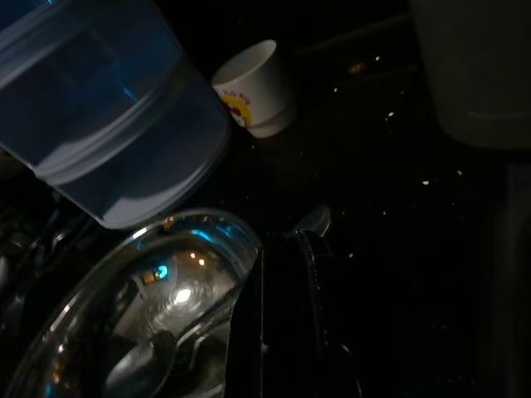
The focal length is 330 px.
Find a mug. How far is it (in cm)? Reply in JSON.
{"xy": [251, 83], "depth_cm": 38.4}
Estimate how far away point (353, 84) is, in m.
0.41
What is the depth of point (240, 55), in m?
0.42
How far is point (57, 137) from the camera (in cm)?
38.8
